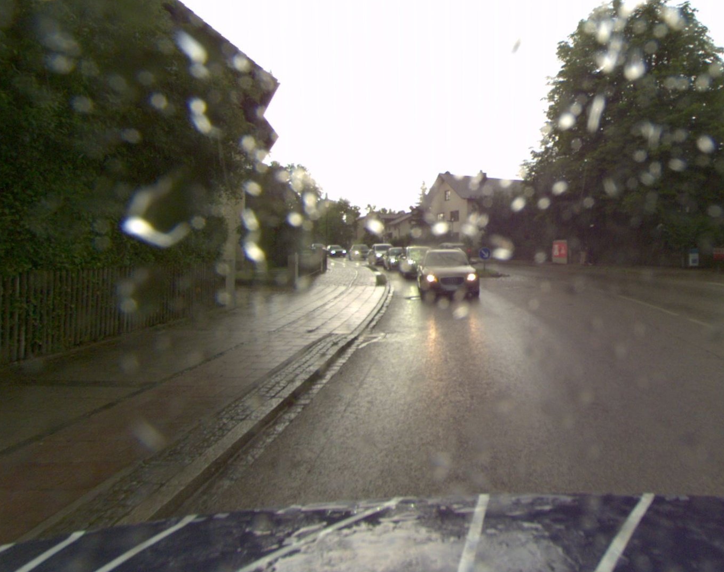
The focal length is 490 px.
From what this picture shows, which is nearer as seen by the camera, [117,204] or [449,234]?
[117,204]

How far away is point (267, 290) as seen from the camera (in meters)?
17.5

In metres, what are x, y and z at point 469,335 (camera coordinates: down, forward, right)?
(0.91, 8.84, 2.05)

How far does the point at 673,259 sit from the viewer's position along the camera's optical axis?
20.8 meters

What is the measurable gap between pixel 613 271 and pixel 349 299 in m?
13.6

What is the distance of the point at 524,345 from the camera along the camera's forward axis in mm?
7663

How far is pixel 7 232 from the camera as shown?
6.53 metres

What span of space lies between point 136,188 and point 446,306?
7.46 m

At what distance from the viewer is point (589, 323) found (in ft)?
30.0

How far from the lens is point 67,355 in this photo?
293 inches

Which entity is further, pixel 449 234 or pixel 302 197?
pixel 302 197

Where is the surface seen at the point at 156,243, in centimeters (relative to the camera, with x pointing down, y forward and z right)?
(-75, 923, -321)

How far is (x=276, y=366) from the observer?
7.11 metres

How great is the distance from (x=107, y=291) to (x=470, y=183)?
2147 inches

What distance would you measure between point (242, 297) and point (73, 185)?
8638 millimetres

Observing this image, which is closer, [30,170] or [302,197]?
[30,170]

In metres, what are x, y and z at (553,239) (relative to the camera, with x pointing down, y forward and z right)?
(-3.20, 31.54, 13.46)

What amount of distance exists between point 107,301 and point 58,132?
2438mm

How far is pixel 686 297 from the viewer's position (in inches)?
467

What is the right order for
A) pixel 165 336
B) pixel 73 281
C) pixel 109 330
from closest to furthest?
pixel 73 281 < pixel 109 330 < pixel 165 336

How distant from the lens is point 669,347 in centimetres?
671

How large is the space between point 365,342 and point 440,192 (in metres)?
57.0

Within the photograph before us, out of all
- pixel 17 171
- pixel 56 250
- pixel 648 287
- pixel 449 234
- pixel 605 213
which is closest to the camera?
pixel 17 171
